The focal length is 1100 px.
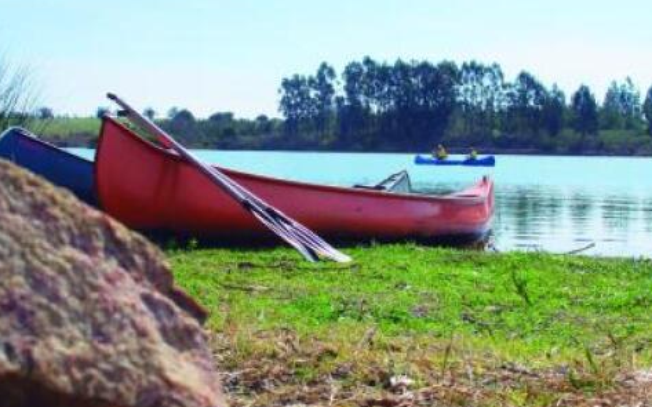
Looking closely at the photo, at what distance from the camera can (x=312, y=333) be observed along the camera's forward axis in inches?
246

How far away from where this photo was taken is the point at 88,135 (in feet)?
216

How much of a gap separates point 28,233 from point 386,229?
13808 millimetres

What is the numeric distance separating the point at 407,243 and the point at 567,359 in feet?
34.1

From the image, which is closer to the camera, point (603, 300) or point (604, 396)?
point (604, 396)

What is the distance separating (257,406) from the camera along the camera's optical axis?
4060mm

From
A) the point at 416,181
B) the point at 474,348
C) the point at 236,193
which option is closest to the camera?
the point at 474,348

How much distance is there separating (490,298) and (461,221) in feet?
28.4

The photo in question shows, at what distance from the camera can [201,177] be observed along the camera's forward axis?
14.5 meters

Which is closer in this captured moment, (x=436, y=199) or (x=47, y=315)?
(x=47, y=315)

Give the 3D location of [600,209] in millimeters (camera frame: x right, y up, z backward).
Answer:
(7898, -158, -31427)

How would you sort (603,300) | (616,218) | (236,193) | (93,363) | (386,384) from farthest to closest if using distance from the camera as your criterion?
(616,218) → (236,193) → (603,300) → (386,384) → (93,363)

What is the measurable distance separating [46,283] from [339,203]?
13.2 metres

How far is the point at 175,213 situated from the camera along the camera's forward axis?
14.5 m

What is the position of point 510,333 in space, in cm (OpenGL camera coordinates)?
(125, -88, -738)

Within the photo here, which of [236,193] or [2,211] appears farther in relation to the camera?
[236,193]

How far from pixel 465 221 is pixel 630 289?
24.6 feet

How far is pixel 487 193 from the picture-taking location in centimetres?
2079

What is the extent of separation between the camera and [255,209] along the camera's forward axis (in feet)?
44.1

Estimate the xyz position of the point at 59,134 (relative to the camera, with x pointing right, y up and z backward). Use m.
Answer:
(-15.53, 4.02, -64.86)

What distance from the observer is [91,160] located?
16604 mm

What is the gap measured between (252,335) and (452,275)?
581cm

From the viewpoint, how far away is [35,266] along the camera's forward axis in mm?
2273
